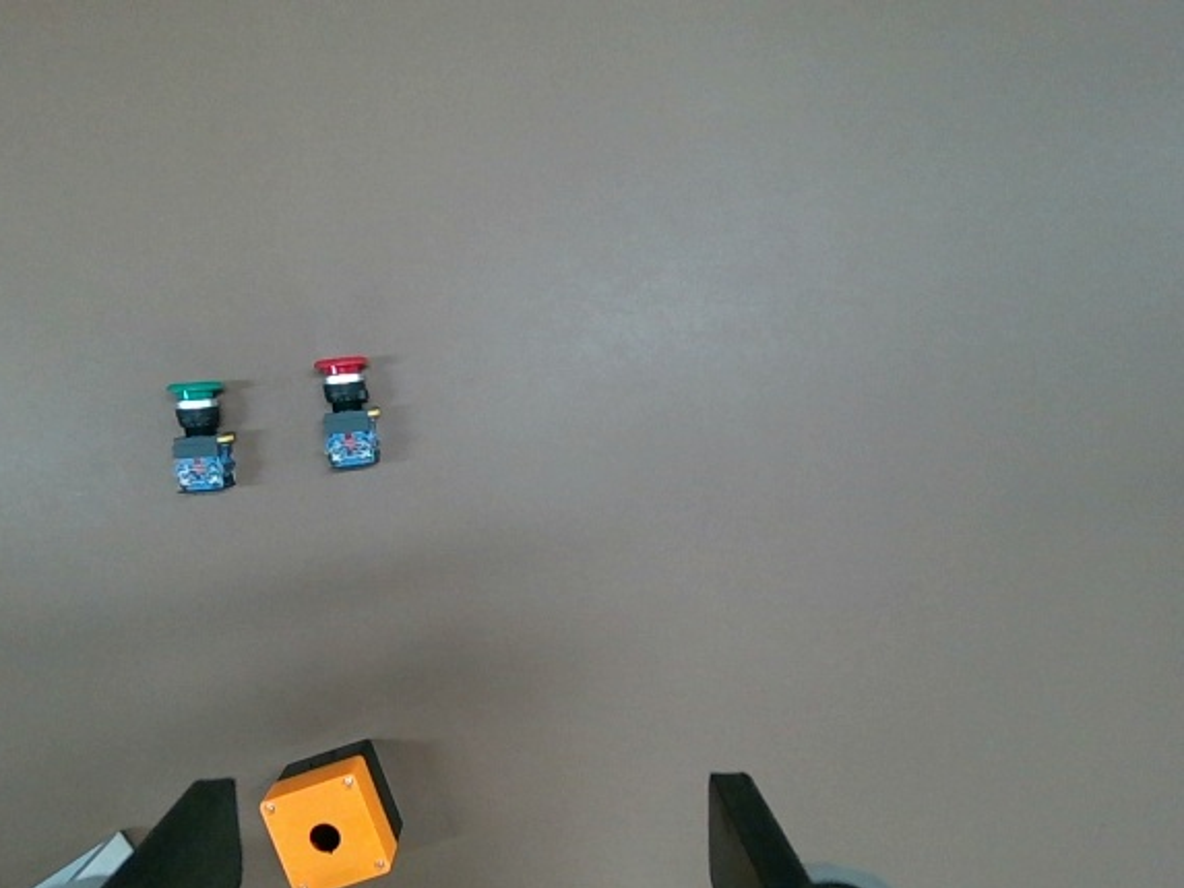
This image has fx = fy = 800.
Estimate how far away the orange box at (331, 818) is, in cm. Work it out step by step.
Actual size ≈ 9.3 cm
Endpoints: (312, 759), (353, 882)
Size in pixels = sqrt((353 - 312)^2 + (882 - 759)^2) = 130 px
Distance from the camera = focal length * actual size / size in pixels = 800 * 9.3 / 130 = 57.2 cm
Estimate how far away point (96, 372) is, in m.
0.59
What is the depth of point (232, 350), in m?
0.58
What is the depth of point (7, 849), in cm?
62.5
